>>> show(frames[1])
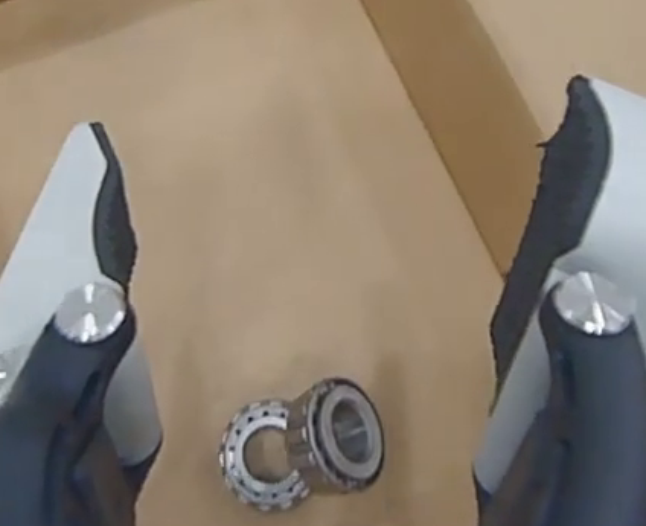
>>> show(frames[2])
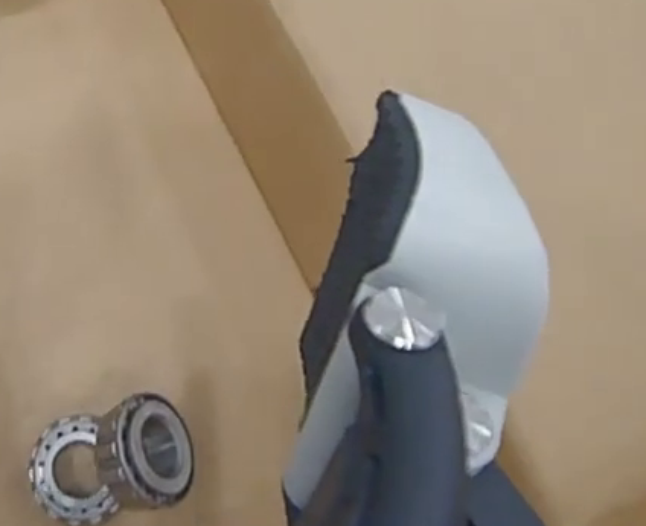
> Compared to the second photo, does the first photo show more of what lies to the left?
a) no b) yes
b
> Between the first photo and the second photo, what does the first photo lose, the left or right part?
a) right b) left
a
